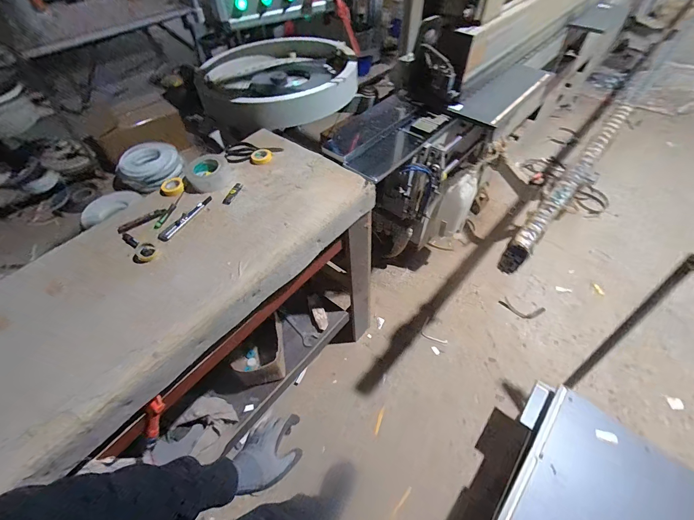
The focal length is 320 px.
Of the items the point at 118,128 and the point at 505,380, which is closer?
the point at 505,380

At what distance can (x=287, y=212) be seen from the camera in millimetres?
908

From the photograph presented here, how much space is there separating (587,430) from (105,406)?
1464mm

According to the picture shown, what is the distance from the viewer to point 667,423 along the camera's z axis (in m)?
1.463

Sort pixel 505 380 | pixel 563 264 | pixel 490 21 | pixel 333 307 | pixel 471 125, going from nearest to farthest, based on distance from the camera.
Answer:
pixel 490 21, pixel 471 125, pixel 505 380, pixel 333 307, pixel 563 264

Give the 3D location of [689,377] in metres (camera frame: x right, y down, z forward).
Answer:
(1.585, 0.546, 1.482)

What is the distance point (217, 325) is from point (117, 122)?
6.847ft

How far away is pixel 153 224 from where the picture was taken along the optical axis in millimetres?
887

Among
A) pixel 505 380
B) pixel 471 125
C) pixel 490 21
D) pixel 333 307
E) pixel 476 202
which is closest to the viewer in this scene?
pixel 490 21

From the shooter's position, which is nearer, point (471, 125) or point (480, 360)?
point (471, 125)

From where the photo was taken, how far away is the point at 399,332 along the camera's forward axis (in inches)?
68.09

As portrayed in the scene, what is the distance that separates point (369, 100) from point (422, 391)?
4.429 feet

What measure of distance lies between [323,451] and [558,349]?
4.135 feet

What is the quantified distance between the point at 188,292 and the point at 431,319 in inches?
53.85

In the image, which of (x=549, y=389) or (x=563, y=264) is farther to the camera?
(x=563, y=264)

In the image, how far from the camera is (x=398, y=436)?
1.432 m

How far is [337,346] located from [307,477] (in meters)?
0.566

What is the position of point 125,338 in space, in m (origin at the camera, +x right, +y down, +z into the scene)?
(-0.475, 0.168, 0.686)

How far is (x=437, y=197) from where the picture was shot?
5.248 feet

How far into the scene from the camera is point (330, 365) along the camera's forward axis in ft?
5.191

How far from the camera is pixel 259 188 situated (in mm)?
966

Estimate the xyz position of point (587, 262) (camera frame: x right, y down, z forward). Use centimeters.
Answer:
(155.0, 1.8, 205.7)

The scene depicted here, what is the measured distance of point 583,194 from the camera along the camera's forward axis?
7.671 feet
